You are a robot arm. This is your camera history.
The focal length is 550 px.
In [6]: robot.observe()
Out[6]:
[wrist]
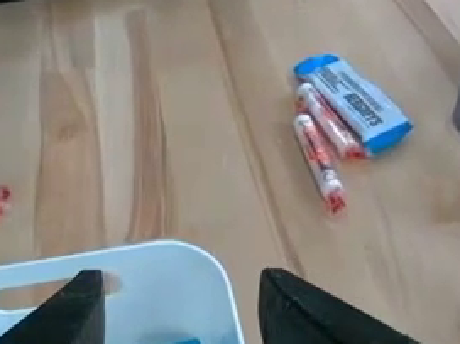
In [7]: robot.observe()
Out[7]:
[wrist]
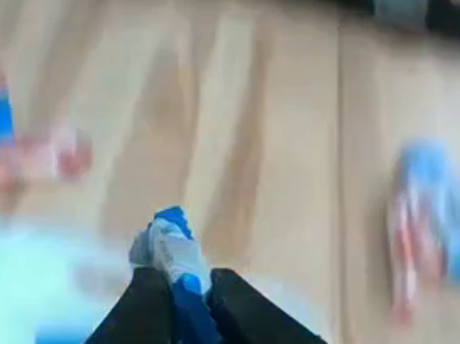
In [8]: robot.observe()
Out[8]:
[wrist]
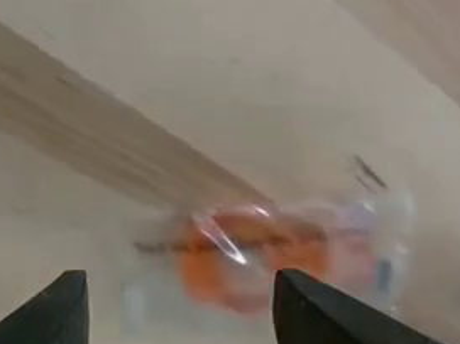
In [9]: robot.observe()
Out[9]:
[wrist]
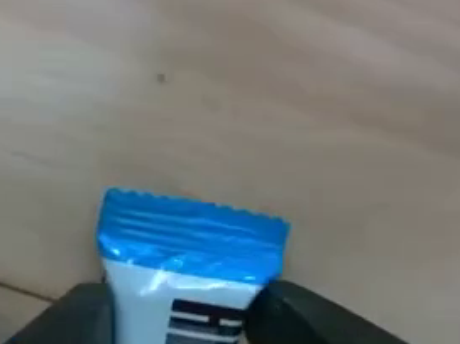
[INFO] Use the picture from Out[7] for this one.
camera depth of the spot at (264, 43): 17.5 inches
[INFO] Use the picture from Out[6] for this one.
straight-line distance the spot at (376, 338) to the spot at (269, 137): 11.3 inches
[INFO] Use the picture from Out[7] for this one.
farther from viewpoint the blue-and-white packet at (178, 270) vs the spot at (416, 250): the spot at (416, 250)
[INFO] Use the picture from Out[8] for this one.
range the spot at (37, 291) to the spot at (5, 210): 0.9 inches
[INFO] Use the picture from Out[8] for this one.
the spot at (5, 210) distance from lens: 4.8 inches
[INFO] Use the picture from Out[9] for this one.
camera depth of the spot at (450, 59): 3.7 inches
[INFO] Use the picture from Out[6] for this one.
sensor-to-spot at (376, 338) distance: 3.1 inches
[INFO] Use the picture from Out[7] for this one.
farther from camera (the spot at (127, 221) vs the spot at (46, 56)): the spot at (46, 56)
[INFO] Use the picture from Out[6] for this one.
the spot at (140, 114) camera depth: 14.9 inches
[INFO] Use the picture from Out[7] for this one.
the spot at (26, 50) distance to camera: 14.2 inches
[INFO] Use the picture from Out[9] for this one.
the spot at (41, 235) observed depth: 3.9 inches
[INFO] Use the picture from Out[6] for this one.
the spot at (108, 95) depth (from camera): 15.4 inches
